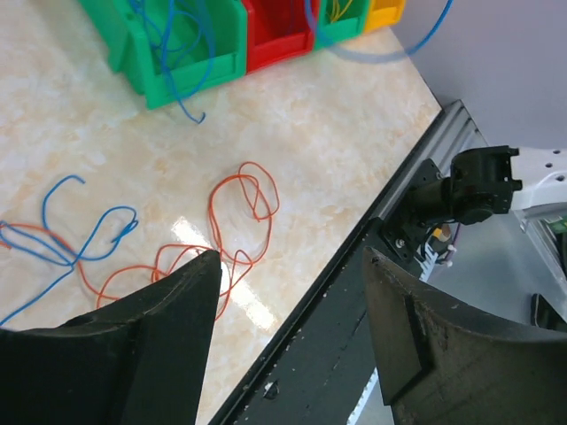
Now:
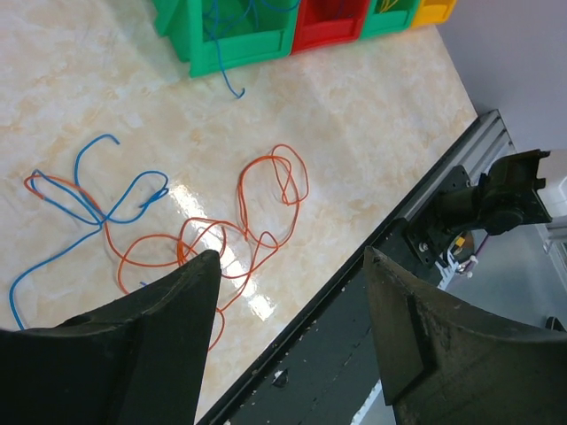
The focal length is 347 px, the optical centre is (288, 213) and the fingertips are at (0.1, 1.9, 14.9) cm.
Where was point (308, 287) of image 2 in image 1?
[289, 297]
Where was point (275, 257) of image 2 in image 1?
[252, 272]
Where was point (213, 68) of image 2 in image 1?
[170, 98]
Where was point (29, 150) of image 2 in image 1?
out of view
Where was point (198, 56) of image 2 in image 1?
[152, 88]
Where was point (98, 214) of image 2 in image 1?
[71, 254]
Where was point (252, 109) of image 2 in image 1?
[215, 131]
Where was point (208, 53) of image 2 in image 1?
[164, 84]
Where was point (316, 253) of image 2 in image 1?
[294, 263]
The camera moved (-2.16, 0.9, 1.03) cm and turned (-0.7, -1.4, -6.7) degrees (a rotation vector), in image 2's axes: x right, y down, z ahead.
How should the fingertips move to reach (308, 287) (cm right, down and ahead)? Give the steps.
In image 1: (289, 297)
Lens distortion: small
Corrected for the turn = (289, 297) rotated by (0.7, 1.4, 6.7) degrees = (288, 293)
Disparity in x = 288 - 308 = -20 px
Pixels from centre = 288 - 288 = 0 px
Depth = (focal length × move right - pixels from centre × move ahead) / disparity = (347 × (-2.16) - 0 × 1.03) / (-20) = (-749.52 - 0) / (-20) = -749.52 / (-20) = 37.5 cm
Right of the camera = (x - centre x) × depth / focal length = (308 - 288) × 37.5 / 347 = 2.2 cm
Down from the camera = (y - centre y) × depth / focal length = (287 - 213) × 37.5 / 347 = 8.0 cm
Offset = (right, down, depth) - fingertips = (2.2, 8.0, 37.5) - (0.1, 1.9, 14.9) = (2.1, 6.1, 22.6) cm
Between the fingers? no
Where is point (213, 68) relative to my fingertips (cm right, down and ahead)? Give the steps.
In image 1: (170, 98)
Lens distortion: small
Corrected for the turn = (170, 98) rotated by (0.7, 1.4, 6.7) degrees = (193, 82)
Disparity in x = 193 - 213 = -20 px
Pixels from centre = 193 - 288 = -95 px
Depth = (focal length × move right - pixels from centre × move ahead) / disparity = (347 × (-2.16) - (-95) × 1.03) / (-20) = (-749.52 - (-97.85)) / (-20) = -651.67 / (-20) = 32.6 cm
Right of the camera = (x - centre x) × depth / focal length = (213 - 288) × 32.6 / 347 = -7.0 cm
Down from the camera = (y - centre y) × depth / focal length = (68 - 213) × 32.6 / 347 = -13.6 cm
Offset = (right, down, depth) - fingertips = (-7.0, -13.6, 32.6) - (0.1, 1.9, 14.9) = (-7.1, -15.5, 17.7) cm
Between the fingers? no
